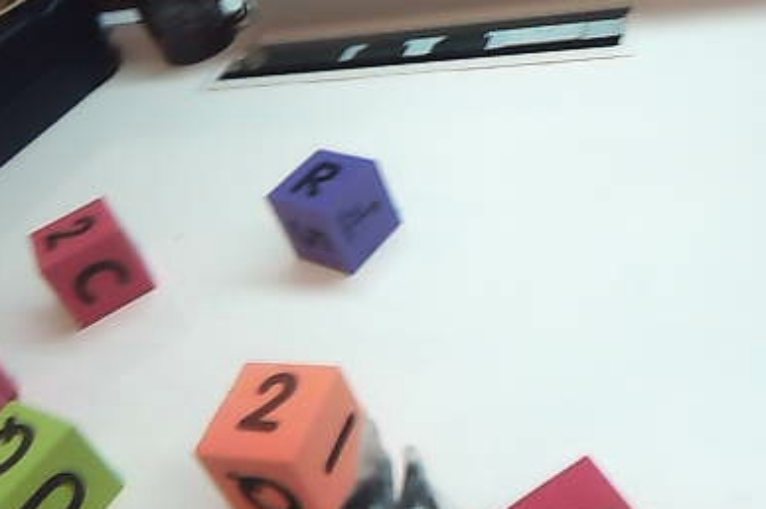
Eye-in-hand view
The lime-green block located at x=26, y=482: still ahead of the fingertips after they advance 50 cm in the direction they face?
no
On which side, left or right, of the fingers is the lime-green block located at x=26, y=482?
The lateral correction needed for the lime-green block located at x=26, y=482 is to the left.
Is the orange block located at x=281, y=442 on the gripper's right or left side?
From the hand's current position, the orange block located at x=281, y=442 is to the left.
